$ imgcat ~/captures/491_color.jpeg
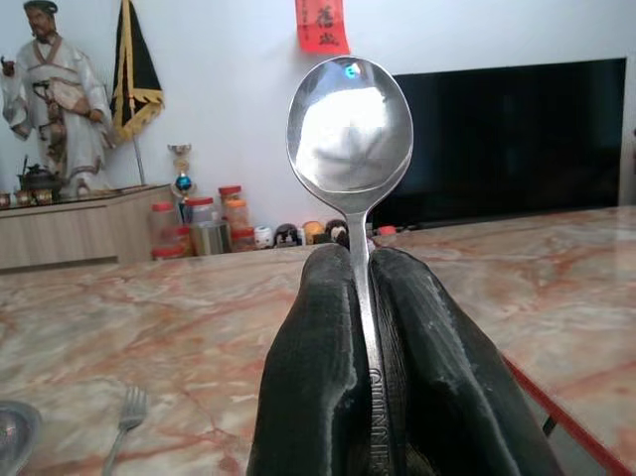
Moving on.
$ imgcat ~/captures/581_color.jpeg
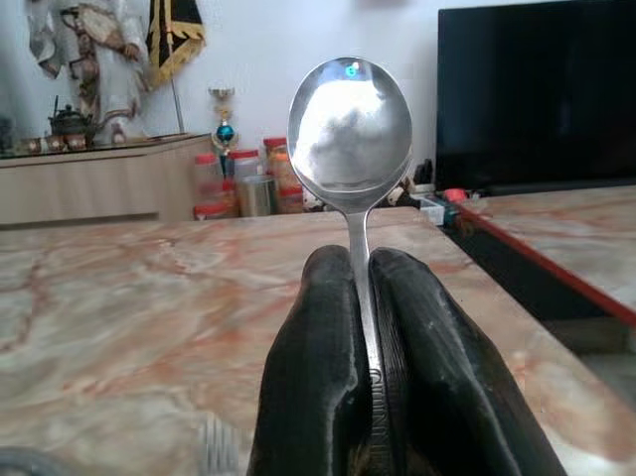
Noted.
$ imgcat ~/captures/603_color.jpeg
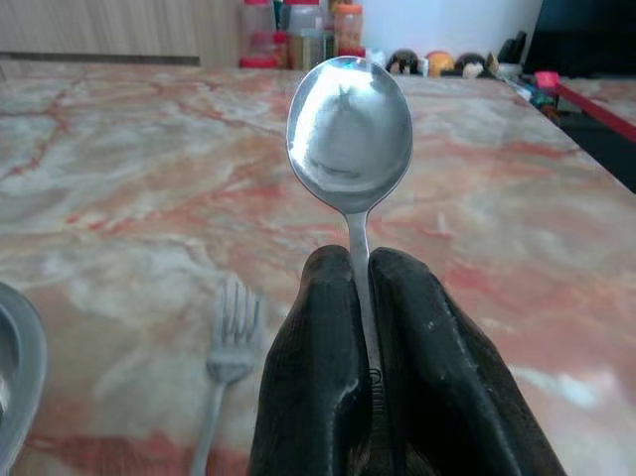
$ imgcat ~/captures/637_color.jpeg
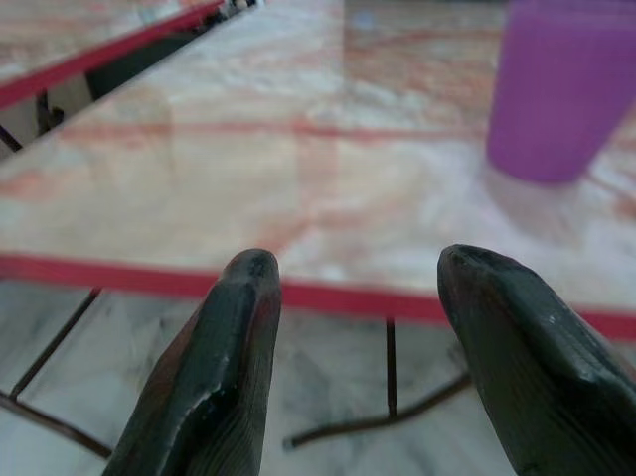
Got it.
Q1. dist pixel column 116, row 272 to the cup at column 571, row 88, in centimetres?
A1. Straight line: 20.6 cm.

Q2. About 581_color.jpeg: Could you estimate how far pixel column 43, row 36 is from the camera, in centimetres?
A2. Approximately 117.2 cm.

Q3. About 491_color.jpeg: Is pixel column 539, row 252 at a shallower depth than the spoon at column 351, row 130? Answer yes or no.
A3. No

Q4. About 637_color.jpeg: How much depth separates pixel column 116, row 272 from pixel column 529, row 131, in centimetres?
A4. About 3.5 cm.

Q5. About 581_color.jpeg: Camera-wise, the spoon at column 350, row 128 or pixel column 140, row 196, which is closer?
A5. I'd say the spoon at column 350, row 128.

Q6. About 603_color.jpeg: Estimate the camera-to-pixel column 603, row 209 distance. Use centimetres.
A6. The camera is 31.8 cm from pixel column 603, row 209.

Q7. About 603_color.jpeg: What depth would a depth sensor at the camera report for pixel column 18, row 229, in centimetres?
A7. Depth: 28.7 cm.

